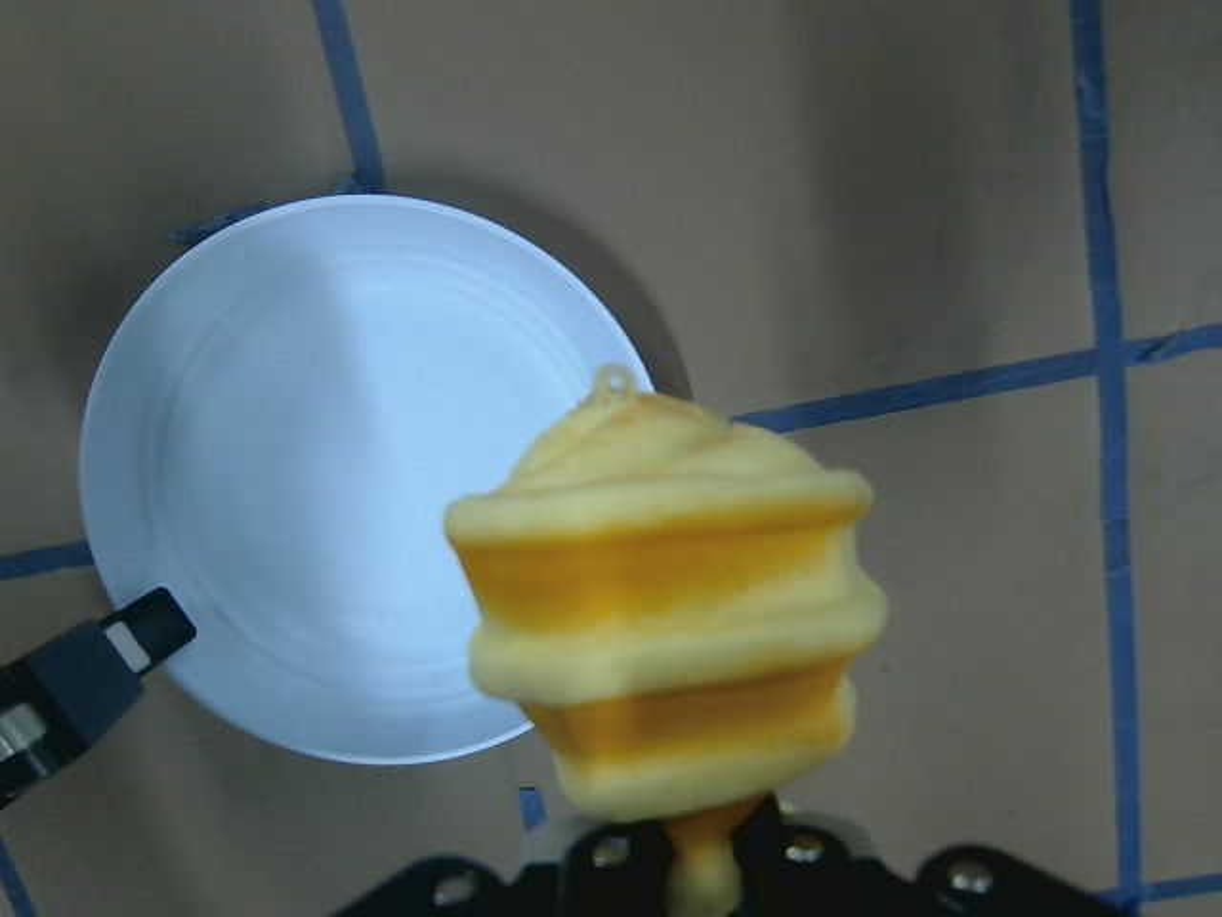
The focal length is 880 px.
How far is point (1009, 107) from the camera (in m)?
0.295
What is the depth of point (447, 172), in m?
0.305
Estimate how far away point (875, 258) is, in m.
0.310
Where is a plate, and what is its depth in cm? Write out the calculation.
Location: (346, 363)
Edge pixels: (248, 731), (434, 203)
Apparent size = sqrt((434 - 248)^2 + (731 - 203)^2) = 560 px
Physical size ≈ 20.2 cm
Distance from the camera = focal length * physical size / apparent size = 880 * 20.2 / 560 = 31.7 cm
